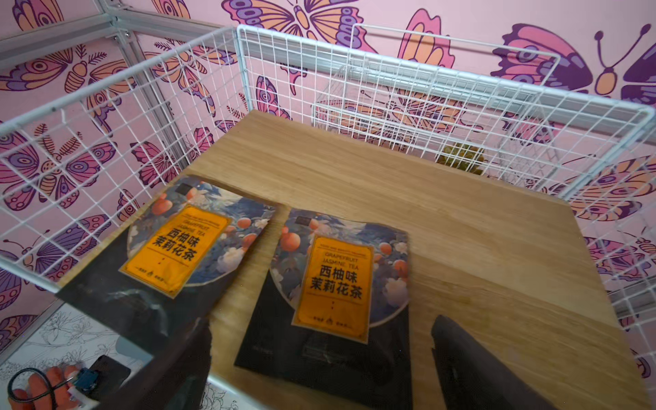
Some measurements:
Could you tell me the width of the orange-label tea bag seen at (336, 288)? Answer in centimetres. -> It measures about 3.7 centimetres.
